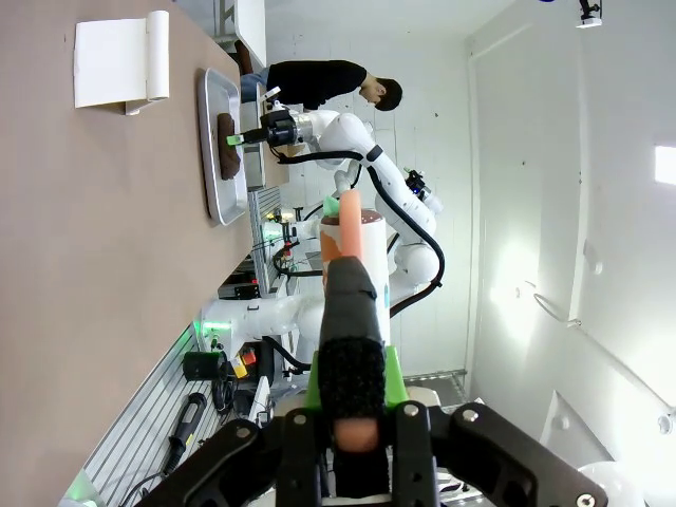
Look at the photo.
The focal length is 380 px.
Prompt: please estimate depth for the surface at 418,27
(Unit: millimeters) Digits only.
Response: 3381

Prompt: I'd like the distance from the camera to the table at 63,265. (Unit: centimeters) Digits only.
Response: 30.8

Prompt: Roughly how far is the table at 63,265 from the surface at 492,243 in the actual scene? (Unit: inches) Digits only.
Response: 152.6

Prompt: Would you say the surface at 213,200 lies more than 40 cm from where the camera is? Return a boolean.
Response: True

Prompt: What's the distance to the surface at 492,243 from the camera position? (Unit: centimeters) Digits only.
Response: 372.7

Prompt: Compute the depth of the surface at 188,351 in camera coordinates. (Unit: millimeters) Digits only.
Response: 969

